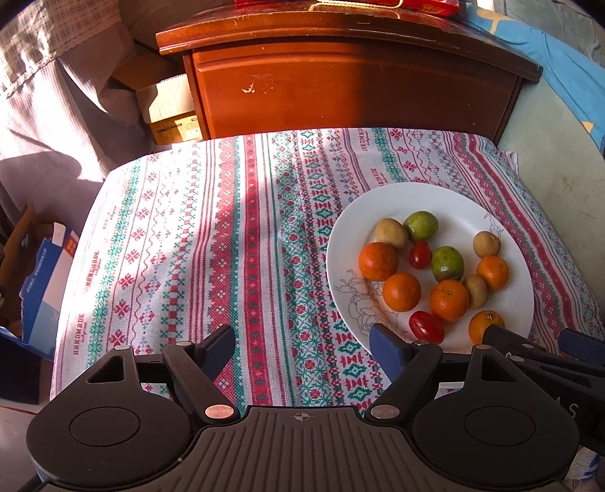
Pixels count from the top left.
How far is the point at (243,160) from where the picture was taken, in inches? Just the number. 12.3
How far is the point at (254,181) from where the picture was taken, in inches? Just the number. 11.6
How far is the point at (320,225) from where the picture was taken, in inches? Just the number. 10.2
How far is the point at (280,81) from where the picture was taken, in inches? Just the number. 11.0
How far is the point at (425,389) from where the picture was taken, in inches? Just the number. 2.8
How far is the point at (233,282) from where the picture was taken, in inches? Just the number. 9.1
